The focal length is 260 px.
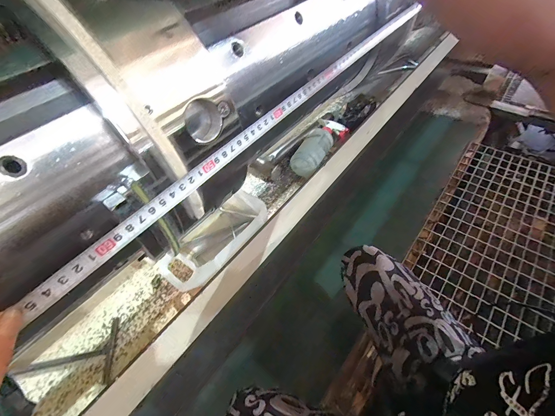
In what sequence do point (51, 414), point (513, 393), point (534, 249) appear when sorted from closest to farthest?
point (513, 393)
point (51, 414)
point (534, 249)

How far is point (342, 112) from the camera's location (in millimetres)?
750

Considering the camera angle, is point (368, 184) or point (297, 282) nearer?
point (297, 282)

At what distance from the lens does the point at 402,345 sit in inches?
20.82

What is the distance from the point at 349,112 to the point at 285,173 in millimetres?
301

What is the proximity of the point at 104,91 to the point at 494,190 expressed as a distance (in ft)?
4.41

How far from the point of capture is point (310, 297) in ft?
2.94

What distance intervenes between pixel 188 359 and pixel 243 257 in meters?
0.39

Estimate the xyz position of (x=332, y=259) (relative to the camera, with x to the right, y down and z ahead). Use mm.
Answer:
(214, 198, 1022)

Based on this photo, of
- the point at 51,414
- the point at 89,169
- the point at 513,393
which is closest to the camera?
the point at 89,169

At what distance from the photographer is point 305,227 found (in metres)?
1.05

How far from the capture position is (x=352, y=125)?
74.5 cm

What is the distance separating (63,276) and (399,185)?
3.852ft

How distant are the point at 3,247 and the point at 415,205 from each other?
121.8 centimetres

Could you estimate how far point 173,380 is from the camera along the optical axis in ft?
2.26

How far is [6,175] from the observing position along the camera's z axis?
16.1cm

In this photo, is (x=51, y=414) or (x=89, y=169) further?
(x=51, y=414)

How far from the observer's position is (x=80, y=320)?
0.48 metres

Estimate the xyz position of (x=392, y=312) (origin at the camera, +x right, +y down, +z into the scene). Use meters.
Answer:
(0.241, 0.218, 0.550)

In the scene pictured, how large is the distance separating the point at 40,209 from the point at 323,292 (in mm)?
850

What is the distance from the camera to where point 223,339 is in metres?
0.76

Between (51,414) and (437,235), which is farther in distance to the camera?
(437,235)

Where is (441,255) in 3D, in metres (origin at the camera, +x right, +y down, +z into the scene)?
(0.566, 0.166, 0.910)
